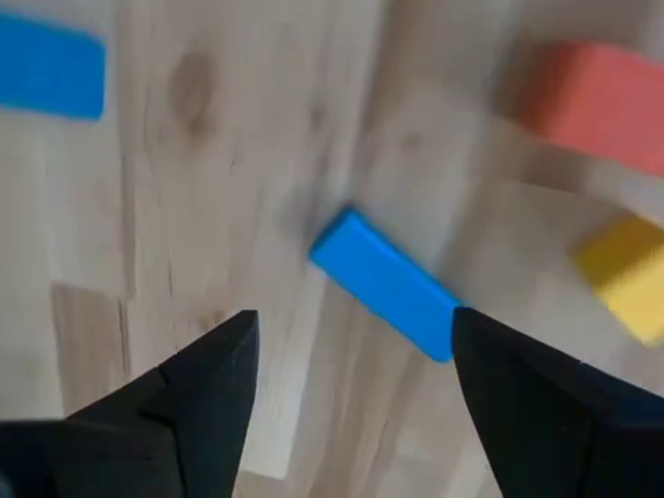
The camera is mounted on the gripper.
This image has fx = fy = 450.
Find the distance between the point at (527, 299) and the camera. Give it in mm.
approx. 195 mm

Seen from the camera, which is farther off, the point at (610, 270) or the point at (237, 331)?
the point at (610, 270)

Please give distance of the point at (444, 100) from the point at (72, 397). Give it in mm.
approx. 247 mm

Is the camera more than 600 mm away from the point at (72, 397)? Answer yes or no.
no

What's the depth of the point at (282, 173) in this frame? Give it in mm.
approx. 182 mm

